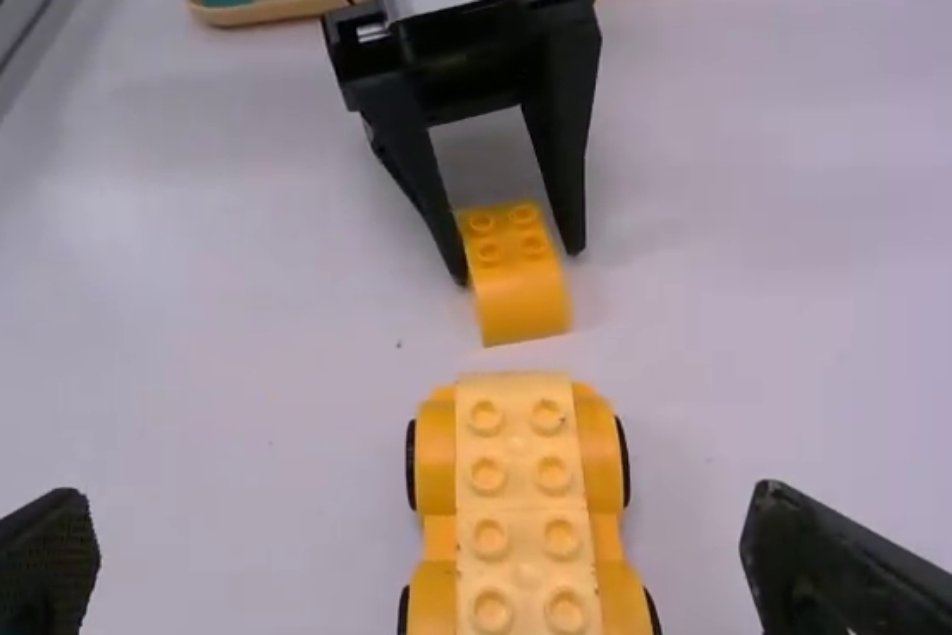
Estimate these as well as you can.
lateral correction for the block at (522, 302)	right
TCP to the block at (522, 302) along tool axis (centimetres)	13.8
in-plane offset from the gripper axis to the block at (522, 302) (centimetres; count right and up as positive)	[3.7, -3.8]
